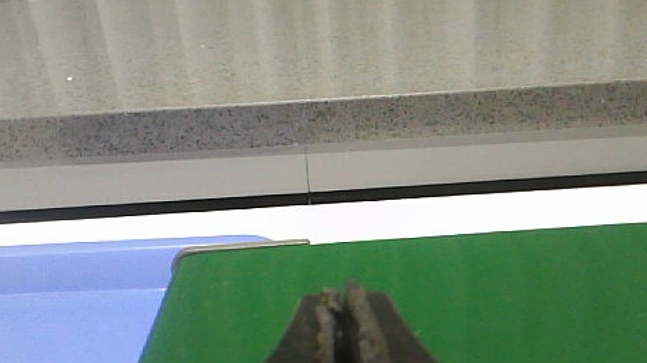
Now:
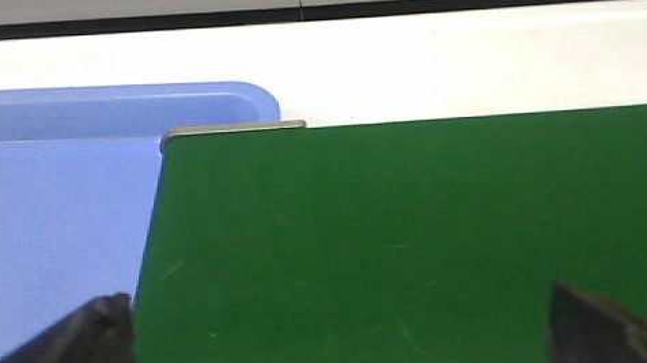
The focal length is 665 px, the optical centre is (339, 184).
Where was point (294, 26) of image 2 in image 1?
[302, 206]
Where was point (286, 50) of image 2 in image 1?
[294, 223]
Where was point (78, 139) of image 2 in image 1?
[90, 290]
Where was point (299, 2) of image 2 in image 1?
[308, 188]
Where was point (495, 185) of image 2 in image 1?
[491, 281]
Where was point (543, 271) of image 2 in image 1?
[544, 344]
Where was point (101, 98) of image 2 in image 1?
[119, 248]
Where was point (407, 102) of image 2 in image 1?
hidden
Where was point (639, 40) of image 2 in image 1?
[621, 209]
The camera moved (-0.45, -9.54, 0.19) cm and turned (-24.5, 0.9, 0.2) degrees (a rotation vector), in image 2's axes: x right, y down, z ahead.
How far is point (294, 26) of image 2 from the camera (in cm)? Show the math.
Same point in image 1: (302, 206)
Lens distortion: small
Corrected for the turn = (302, 206) rotated by (24.5, -0.9, -0.2) degrees = (287, -93)
Shift in y = -93 - 26 = -119 px
Pixels from centre = -93 - 184 = -277 px
Depth = (focal length * move down - pixels from centre * move ahead) / shift = (665 * (-9.54) - (-277) * 0.19) / (-119) = (-6344.1 - (-52.63)) / (-119) = -6291.47 / (-119) = 52.9 cm
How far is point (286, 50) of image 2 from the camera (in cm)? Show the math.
Same point in image 1: (294, 223)
Lens distortion: small
Corrected for the turn = (294, 223) rotated by (24.5, -0.9, -0.2) degrees = (279, -73)
Shift in y = -73 - 50 = -123 px
Pixels from centre = -73 - 184 = -257 px
Depth = (focal length * move down - pixels from centre * move ahead) / shift = (665 * (-9.54) - (-257) * 0.19) / (-123) = (-6344.1 - (-48.83)) / (-123) = -6295.27 / (-123) = 51.2 cm
